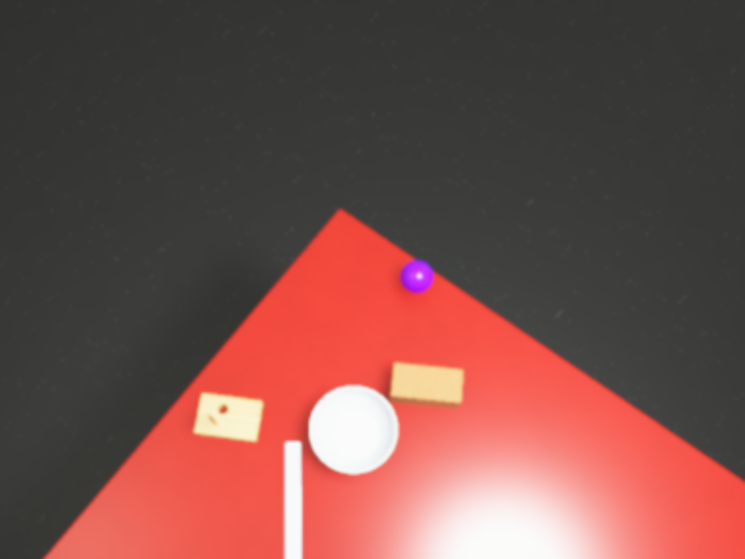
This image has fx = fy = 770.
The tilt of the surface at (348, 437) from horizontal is 0 deg.
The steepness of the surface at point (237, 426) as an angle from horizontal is 1 deg.
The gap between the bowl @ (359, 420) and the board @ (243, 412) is 0.07 m.
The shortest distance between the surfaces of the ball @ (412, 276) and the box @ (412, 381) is 0.11 m.
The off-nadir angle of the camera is 23 deg.
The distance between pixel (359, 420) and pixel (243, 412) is 0.15 m.
